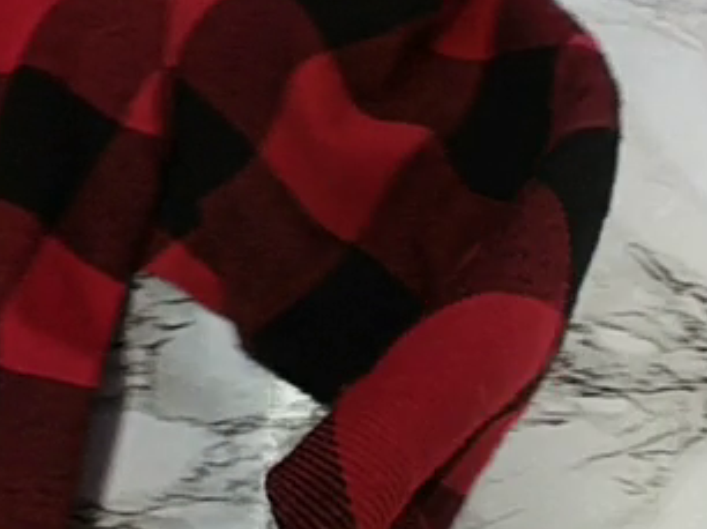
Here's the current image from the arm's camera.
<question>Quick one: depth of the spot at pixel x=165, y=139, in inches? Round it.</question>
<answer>Seen from the camera, the spot at pixel x=165, y=139 lies at a depth of 8 inches.</answer>
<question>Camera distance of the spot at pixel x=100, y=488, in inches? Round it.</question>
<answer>Relative to the camera, the spot at pixel x=100, y=488 sits at a depth of 8 inches.</answer>
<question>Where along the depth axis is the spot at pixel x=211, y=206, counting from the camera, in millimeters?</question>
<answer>The estimated depth of the spot at pixel x=211, y=206 from the camera is 209 millimeters.</answer>
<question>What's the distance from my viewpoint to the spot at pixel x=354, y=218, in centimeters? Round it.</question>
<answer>Looking through the camera, the spot at pixel x=354, y=218 is about 20 centimeters away.</answer>
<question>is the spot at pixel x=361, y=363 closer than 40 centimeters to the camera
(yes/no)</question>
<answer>yes</answer>
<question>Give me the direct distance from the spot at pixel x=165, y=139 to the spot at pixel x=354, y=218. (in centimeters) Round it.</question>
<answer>The direct distance between the spot at pixel x=165, y=139 and the spot at pixel x=354, y=218 works out to 6 centimeters.</answer>
